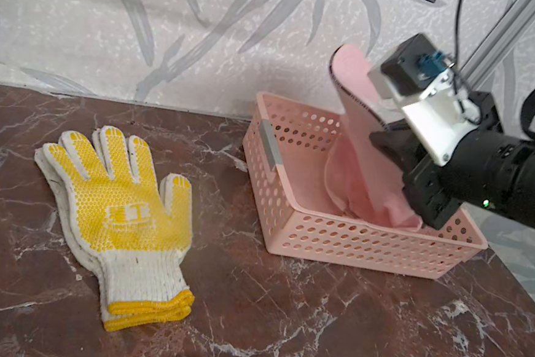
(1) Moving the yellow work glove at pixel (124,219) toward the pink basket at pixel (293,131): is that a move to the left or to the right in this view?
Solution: right
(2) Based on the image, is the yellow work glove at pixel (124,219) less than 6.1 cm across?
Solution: no
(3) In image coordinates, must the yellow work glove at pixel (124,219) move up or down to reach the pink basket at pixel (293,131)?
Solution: up
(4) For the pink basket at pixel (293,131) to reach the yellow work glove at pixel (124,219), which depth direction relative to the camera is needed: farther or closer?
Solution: closer
